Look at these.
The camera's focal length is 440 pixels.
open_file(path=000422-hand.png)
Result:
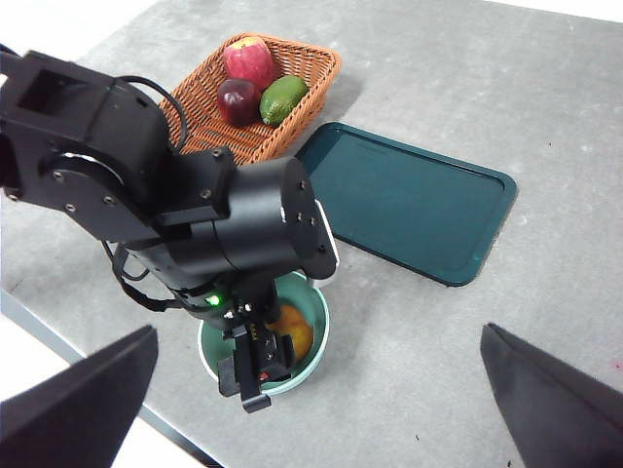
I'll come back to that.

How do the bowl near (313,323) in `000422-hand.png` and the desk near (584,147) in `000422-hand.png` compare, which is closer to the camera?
The bowl
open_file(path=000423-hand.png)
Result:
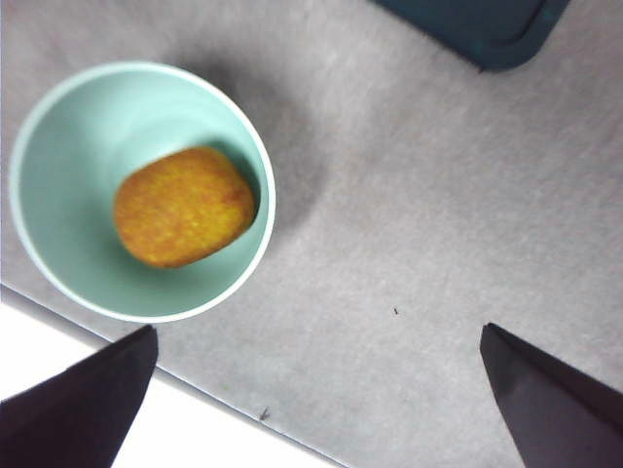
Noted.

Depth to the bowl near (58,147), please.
21.8 centimeters
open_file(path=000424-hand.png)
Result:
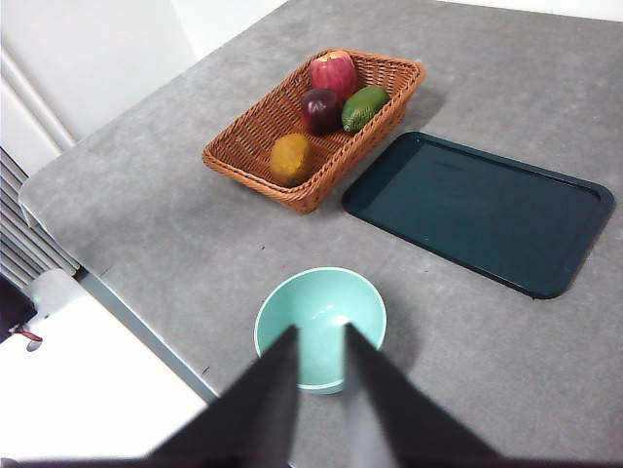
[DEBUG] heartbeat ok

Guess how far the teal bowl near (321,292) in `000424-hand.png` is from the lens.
43.9 centimeters
